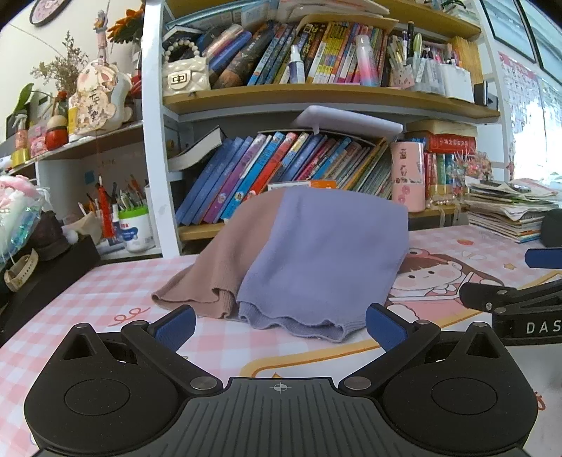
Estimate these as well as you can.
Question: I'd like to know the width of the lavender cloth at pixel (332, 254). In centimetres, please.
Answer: 15.6 centimetres

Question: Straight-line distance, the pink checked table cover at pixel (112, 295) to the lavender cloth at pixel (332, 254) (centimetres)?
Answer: 33.0 centimetres

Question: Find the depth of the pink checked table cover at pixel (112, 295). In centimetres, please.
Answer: 33.8 centimetres

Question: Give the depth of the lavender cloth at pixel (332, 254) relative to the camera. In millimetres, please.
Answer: 322 millimetres

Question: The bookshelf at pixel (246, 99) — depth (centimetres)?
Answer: 50.9 centimetres

